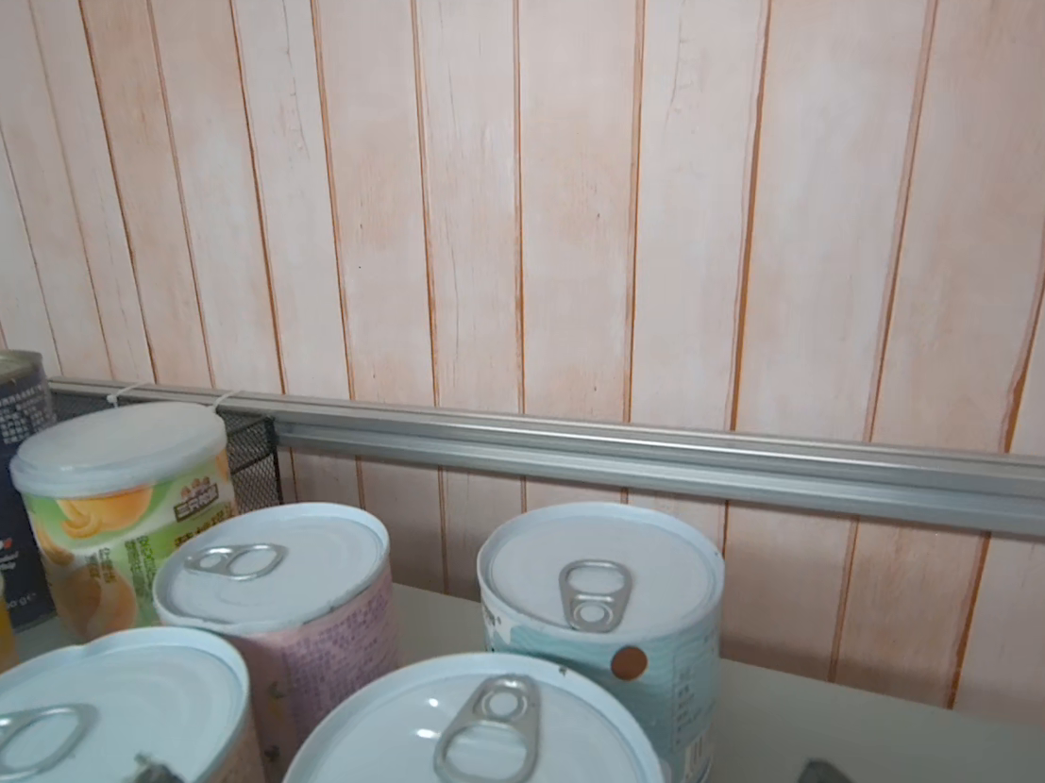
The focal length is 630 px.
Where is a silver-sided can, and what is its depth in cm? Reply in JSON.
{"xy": [600, 578], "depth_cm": 19.0}
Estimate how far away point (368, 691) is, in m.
0.14
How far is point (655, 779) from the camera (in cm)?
12.1
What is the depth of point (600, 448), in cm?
39.6
